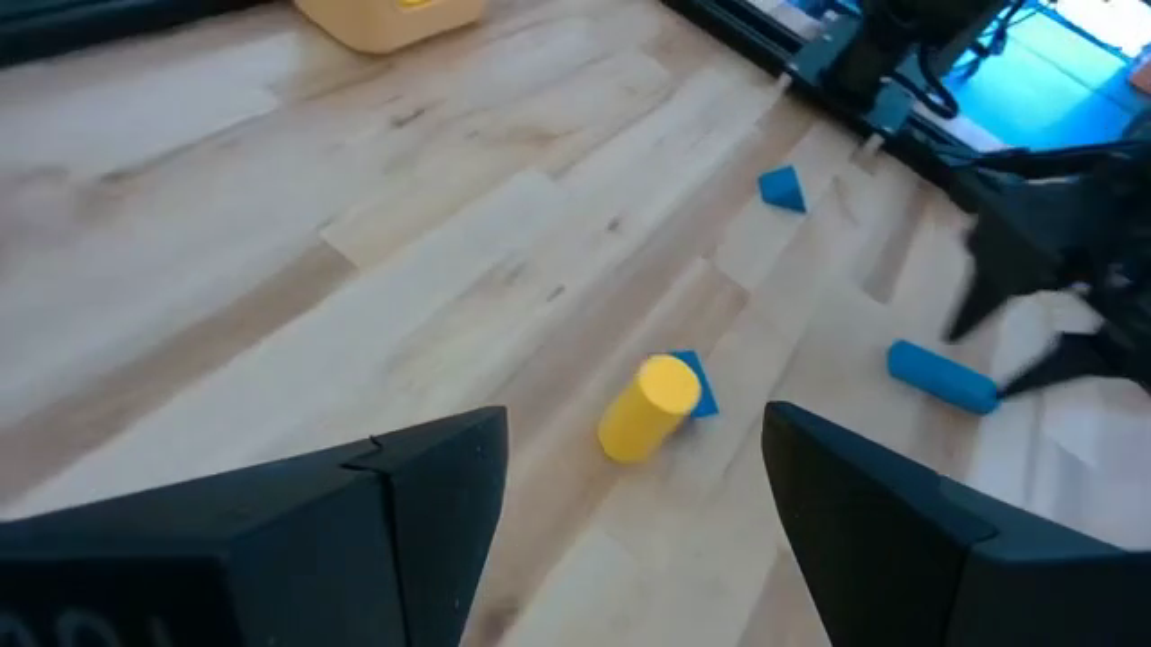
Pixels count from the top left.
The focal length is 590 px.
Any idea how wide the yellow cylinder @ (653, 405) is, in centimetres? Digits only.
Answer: 2.9
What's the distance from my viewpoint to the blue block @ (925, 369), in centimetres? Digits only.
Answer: 39.3
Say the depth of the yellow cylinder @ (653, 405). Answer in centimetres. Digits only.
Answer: 25.8
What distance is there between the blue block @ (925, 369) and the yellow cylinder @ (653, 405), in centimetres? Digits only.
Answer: 24.3
